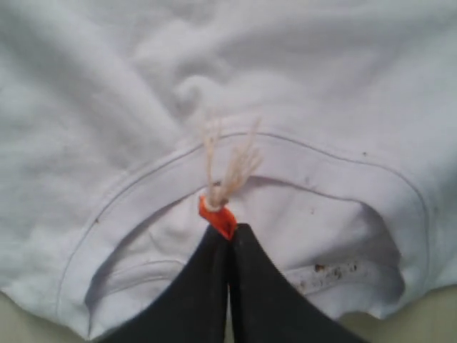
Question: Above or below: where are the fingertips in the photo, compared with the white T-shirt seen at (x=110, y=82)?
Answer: In the photo, the fingertips are below the white T-shirt seen at (x=110, y=82).

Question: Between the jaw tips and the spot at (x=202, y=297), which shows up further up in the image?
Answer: In the image, the jaw tips appear further up.

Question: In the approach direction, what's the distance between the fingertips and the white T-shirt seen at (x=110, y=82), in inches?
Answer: About 2.7in, forward only.

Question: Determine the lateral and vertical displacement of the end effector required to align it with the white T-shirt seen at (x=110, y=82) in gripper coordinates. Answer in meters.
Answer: Shift 0.058m left and 0.045m up.

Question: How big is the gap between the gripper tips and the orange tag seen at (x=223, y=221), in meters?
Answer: 0.011m from the fingertips.

